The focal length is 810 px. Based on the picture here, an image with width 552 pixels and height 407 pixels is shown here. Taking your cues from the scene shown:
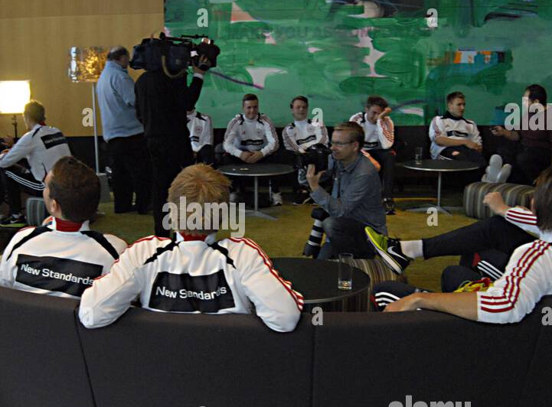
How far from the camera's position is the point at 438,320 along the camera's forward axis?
2446 millimetres

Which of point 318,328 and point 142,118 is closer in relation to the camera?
point 318,328

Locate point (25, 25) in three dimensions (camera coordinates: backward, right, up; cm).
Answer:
(-931, -291, 207)

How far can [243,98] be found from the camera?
920 centimetres

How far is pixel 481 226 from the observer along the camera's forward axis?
4586mm

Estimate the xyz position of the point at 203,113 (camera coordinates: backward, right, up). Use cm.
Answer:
(-911, -82, 101)

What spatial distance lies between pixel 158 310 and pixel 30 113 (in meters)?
4.60

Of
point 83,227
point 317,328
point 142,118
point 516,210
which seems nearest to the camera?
point 317,328

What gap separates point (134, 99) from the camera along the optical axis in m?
7.50

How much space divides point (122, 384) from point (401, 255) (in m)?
2.32

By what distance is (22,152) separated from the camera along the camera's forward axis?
6653mm

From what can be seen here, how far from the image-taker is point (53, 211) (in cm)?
278

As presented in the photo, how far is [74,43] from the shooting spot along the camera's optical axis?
9.30 metres

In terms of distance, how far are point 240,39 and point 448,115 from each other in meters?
2.44

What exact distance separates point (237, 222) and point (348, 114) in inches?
106

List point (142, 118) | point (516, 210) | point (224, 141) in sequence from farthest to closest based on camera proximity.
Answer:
point (224, 141)
point (142, 118)
point (516, 210)

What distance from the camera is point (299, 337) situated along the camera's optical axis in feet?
7.80

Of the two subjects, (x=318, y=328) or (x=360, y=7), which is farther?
(x=360, y=7)

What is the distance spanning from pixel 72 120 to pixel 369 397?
7.67 meters

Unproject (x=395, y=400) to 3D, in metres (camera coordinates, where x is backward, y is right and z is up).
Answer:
(-2.50, 0.37, -0.61)

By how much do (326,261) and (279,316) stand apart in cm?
186

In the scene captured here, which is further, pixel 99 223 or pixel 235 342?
pixel 99 223

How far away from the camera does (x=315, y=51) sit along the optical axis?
9213mm
